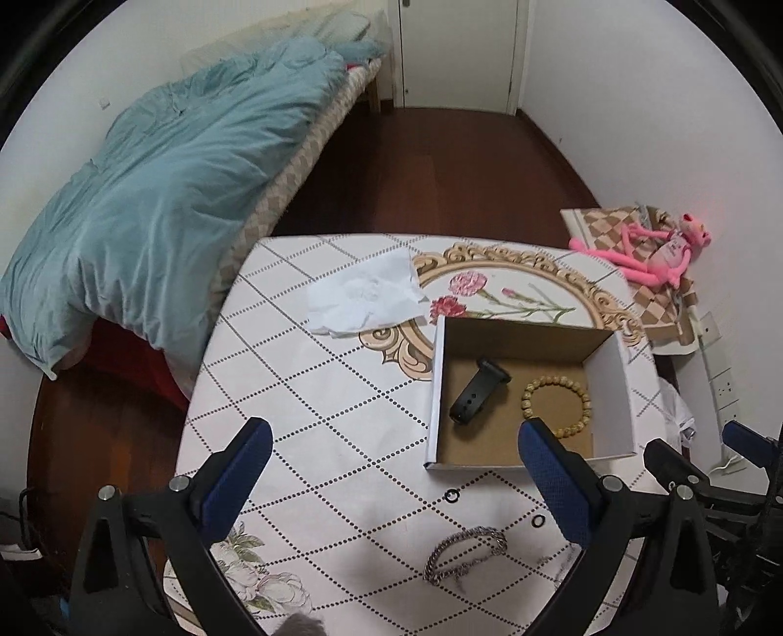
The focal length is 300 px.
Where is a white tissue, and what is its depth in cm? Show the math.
Pixel: (379, 292)
Edges: (307, 320), (417, 279)
Span in the image = √((417 − 307)² + (320 − 279)²) = 117 px
Physical span ≈ 13.3 cm
Depth = focal length × physical span ÷ span in the image = 300 × 13.3 ÷ 117 = 34.1 cm
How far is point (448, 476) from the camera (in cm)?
24.1
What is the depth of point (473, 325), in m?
0.25
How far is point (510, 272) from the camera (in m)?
0.35
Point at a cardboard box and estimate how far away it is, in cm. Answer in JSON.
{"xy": [531, 350], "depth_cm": 27.0}
